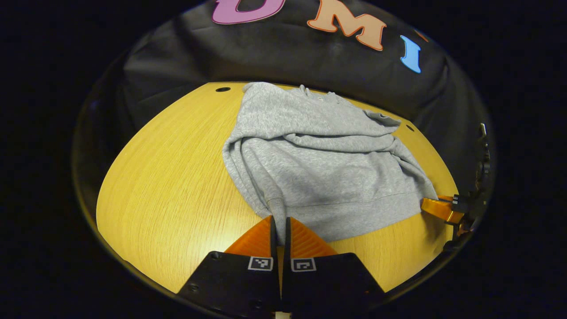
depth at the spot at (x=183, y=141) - 19.9 cm
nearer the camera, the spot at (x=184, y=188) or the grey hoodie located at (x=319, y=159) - the spot at (x=184, y=188)
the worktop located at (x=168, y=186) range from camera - 14.0 cm
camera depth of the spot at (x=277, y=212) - 13.2 cm
